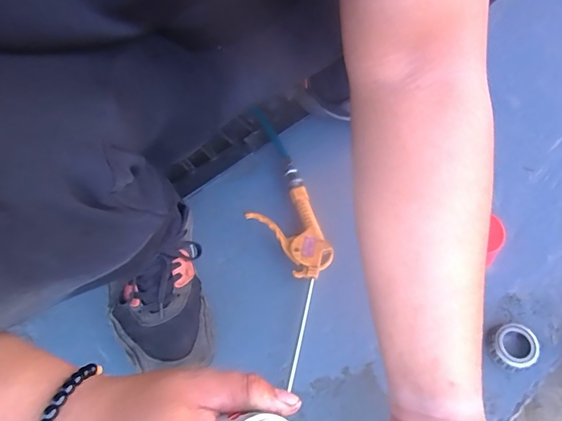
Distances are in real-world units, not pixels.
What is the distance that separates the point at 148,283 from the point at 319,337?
0.210 meters

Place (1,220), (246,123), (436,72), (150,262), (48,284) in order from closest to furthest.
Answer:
(1,220), (48,284), (436,72), (150,262), (246,123)

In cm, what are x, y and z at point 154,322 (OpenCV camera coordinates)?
(-13.9, 12.5, 50.1)

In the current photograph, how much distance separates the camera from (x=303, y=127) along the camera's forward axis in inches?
27.33

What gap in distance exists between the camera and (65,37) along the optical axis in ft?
0.681

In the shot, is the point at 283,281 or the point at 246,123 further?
the point at 246,123

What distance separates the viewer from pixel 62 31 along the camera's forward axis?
0.204m

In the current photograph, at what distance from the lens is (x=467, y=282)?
274 millimetres

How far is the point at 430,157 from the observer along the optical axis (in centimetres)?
26.9

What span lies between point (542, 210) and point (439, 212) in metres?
0.401

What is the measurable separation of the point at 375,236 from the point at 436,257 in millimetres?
44

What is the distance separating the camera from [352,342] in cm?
51.9

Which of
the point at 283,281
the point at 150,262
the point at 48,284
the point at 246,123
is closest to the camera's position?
the point at 48,284

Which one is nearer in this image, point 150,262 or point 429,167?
point 429,167

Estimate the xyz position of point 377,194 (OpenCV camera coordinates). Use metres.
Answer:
(0.068, -0.011, 0.292)

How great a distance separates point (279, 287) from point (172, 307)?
141mm

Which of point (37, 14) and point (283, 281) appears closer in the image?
point (37, 14)

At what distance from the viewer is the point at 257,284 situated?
1.922 ft

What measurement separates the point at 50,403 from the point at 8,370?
3.5 cm

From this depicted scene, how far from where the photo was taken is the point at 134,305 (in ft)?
1.666

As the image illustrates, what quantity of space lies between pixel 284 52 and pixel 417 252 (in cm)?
27.3

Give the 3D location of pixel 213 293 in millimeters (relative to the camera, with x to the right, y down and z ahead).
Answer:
(-88, 110, 583)

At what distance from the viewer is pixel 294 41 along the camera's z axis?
436 mm
